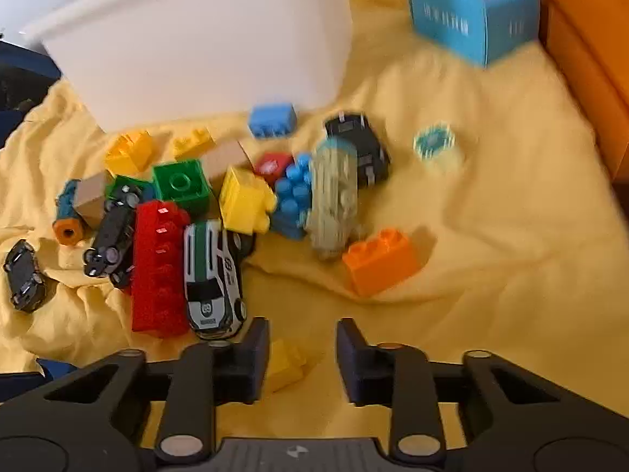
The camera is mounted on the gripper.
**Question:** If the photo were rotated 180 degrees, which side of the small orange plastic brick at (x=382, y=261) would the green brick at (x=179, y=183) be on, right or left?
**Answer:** Right.

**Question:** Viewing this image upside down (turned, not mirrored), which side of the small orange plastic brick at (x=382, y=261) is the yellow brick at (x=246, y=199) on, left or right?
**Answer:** Right.

